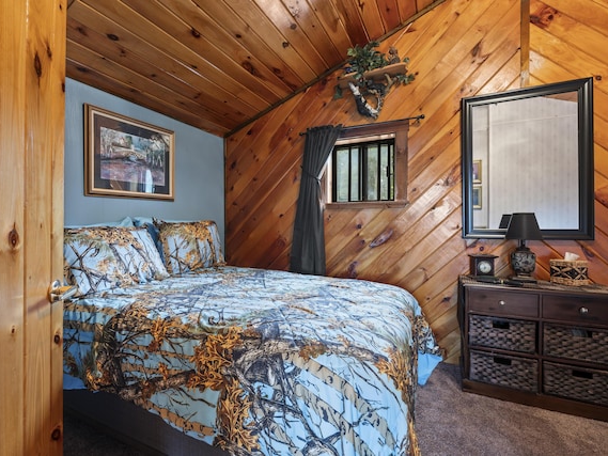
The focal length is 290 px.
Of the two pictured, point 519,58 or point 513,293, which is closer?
point 513,293

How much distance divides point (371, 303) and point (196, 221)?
2041 millimetres

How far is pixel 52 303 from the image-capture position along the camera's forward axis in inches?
30.4

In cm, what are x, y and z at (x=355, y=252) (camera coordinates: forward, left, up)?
(284, -50, -24)

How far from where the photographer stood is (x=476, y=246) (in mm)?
2372

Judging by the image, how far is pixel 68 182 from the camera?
219 cm

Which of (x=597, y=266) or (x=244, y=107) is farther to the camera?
(x=244, y=107)

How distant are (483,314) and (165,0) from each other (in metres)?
2.89

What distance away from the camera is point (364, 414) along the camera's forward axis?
89 cm

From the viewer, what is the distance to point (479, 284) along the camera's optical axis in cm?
201

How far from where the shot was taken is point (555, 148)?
2165mm

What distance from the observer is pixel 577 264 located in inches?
77.4

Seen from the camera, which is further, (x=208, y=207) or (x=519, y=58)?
(x=208, y=207)

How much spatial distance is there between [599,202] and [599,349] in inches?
39.5

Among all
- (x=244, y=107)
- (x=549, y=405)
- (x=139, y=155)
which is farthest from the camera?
(x=244, y=107)

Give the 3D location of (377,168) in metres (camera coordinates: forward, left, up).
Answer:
(2.86, -0.72, 0.59)

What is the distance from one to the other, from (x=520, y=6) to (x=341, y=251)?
2444 millimetres

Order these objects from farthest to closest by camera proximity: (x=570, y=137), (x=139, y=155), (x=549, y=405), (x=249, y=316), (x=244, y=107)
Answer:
(x=244, y=107) → (x=139, y=155) → (x=570, y=137) → (x=549, y=405) → (x=249, y=316)

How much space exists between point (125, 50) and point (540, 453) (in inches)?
137

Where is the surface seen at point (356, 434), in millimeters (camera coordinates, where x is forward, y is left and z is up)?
(876, -157, -620)

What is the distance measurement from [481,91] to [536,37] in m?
0.50

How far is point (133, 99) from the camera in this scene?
258 cm

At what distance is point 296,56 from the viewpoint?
2.64 meters
